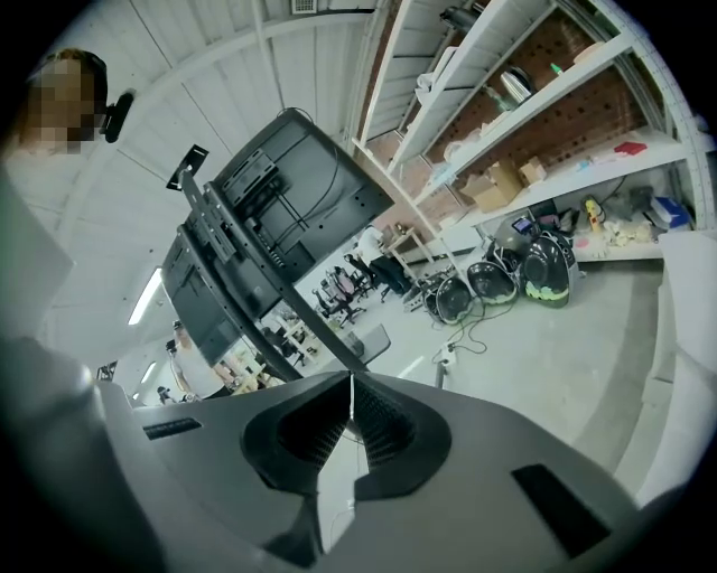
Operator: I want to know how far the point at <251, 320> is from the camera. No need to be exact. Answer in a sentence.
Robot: The point at <251, 320> sits 0.54 metres from the camera.
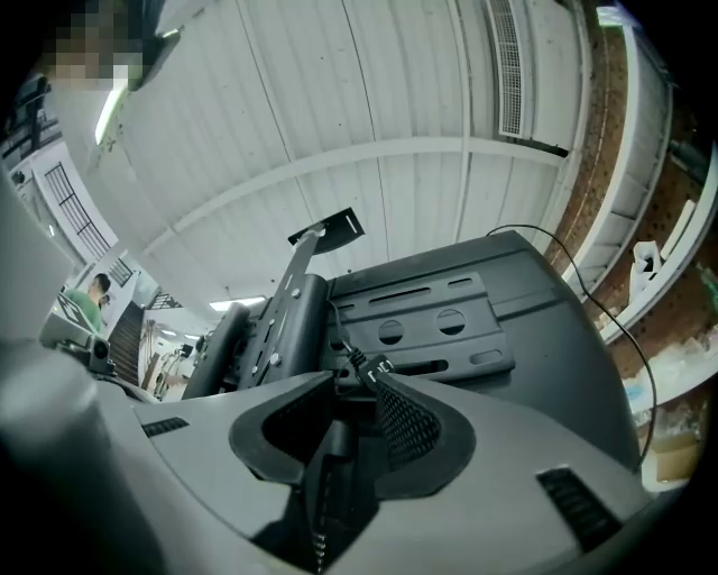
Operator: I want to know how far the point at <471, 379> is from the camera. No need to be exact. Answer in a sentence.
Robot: The point at <471, 379> sits 0.13 metres from the camera.
